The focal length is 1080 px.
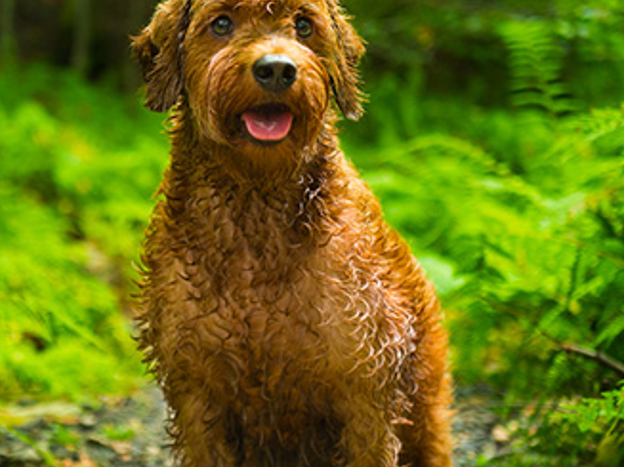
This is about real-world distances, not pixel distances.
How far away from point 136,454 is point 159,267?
2288mm

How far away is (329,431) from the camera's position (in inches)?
129

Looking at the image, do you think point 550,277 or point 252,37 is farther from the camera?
point 550,277

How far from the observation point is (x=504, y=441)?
5.43 metres

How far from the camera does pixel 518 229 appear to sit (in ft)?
21.2

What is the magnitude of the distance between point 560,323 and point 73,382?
2.65 meters

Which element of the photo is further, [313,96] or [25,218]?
[25,218]

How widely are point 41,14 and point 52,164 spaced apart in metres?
8.36

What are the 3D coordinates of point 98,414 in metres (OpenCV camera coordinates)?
(-1.17, 1.00, 5.79)

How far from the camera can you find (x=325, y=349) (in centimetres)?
305

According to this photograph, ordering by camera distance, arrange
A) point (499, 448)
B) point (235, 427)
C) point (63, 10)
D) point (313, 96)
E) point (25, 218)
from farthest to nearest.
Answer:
point (63, 10) > point (25, 218) > point (499, 448) > point (235, 427) > point (313, 96)

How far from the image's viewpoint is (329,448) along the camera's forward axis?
331cm

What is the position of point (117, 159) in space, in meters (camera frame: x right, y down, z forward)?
(-1.72, -0.66, 9.43)

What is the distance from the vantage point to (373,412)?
10.3 ft

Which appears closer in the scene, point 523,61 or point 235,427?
point 235,427

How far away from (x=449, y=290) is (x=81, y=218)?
4.09 metres

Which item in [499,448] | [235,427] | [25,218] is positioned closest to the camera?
[235,427]

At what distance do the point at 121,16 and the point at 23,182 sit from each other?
709cm

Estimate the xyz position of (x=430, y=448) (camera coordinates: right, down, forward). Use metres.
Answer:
(0.37, 0.70, 3.57)

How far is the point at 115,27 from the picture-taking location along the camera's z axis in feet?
51.7

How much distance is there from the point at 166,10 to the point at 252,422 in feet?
4.05

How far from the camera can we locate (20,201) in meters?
8.33

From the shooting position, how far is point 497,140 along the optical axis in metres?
10.6
